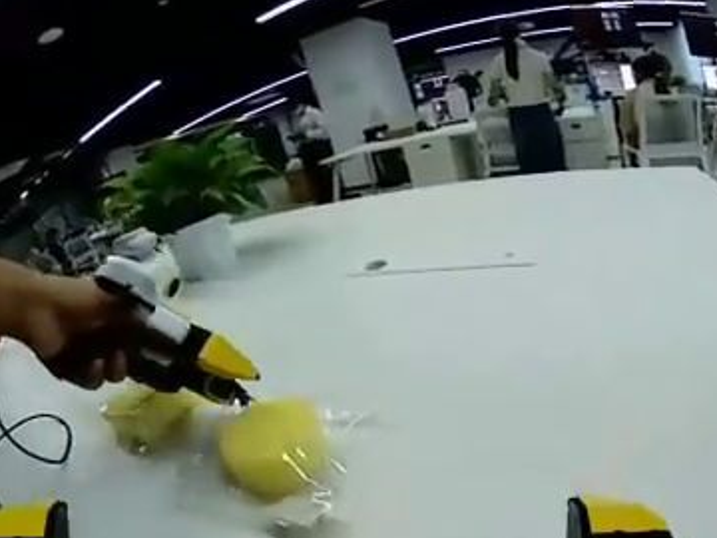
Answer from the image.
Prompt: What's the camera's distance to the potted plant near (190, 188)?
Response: 83.4 cm

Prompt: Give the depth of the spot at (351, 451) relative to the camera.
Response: 29.8 cm

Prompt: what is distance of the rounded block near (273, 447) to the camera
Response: 26.8 cm

